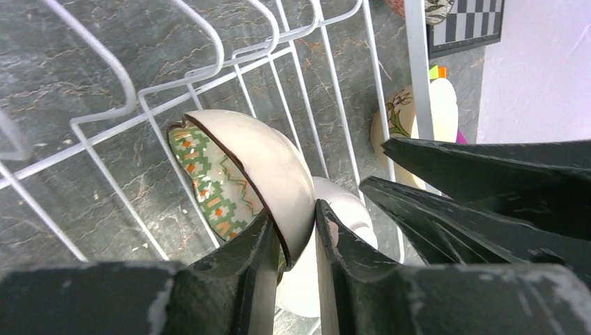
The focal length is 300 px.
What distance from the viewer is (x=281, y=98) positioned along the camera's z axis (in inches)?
9.67

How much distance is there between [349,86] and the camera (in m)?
0.304

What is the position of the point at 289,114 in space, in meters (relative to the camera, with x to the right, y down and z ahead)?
(-0.009, -0.045, 0.255)

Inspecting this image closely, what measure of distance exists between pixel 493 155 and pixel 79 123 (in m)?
0.202

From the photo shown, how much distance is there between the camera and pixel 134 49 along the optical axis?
16.7 centimetres

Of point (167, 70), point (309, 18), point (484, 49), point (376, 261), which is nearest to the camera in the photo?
point (376, 261)

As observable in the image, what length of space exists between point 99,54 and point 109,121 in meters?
0.035

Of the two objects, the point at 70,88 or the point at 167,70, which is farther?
the point at 167,70

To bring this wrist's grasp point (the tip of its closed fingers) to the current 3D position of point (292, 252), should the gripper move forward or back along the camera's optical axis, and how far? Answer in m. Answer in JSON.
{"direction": "back", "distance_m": 0.031}

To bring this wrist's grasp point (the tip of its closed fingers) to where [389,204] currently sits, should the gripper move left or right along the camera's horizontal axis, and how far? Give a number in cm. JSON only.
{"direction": "right", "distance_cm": 4.6}

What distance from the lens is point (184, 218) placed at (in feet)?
0.671

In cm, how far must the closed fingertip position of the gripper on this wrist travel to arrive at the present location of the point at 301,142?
12.7

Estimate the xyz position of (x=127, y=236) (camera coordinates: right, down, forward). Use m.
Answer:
(-0.104, 0.041, 0.181)

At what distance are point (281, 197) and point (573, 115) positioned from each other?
66.0cm

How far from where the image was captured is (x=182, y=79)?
184 millimetres

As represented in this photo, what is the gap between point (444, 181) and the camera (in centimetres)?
15.8

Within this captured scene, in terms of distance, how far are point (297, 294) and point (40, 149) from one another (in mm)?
164

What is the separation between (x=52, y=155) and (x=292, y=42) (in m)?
0.178

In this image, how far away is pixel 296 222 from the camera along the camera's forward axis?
0.398 feet

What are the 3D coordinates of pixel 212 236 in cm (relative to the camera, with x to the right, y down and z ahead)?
(-6.5, 5.0, 22.2)

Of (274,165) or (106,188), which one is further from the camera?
(106,188)

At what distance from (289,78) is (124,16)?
123mm

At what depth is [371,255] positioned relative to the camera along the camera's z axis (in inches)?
3.25

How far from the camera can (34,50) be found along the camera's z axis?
0.139 m

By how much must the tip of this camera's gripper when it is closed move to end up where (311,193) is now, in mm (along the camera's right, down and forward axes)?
(7, -7, -14)

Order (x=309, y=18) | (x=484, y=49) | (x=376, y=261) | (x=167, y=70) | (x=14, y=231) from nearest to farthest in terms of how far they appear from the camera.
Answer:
1. (x=376, y=261)
2. (x=14, y=231)
3. (x=167, y=70)
4. (x=309, y=18)
5. (x=484, y=49)

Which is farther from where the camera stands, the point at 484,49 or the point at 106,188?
the point at 484,49
